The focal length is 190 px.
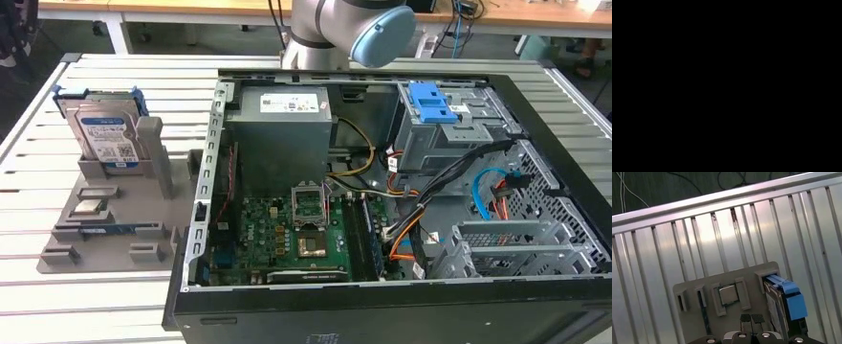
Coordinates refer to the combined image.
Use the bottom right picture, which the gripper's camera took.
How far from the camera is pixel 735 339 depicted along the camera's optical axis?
0.112 meters

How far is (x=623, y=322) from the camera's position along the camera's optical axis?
1.252 ft

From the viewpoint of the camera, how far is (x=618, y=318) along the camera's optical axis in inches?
15.02

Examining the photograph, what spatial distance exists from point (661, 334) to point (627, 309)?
8.2 centimetres

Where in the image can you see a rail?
[730,195]

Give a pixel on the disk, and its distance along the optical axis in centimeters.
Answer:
(790, 298), 21.5 centimeters

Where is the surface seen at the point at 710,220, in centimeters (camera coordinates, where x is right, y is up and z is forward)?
(-3.2, 7.4, 37.7)

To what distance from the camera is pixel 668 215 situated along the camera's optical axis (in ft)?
1.237

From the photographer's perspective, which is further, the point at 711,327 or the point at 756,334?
the point at 711,327

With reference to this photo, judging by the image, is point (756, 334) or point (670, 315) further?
point (670, 315)

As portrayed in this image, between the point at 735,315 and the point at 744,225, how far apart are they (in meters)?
0.176

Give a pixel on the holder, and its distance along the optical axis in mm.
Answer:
(694, 287), 369 mm

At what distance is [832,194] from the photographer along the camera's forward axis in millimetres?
370

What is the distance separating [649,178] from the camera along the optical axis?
1230mm

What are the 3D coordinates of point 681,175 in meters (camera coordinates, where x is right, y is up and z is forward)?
(-0.293, 0.539, 1.223)

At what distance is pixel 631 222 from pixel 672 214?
3.32 inches

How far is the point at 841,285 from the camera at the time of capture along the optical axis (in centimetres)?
37.2

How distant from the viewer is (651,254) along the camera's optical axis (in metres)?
0.380

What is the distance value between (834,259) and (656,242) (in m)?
0.358
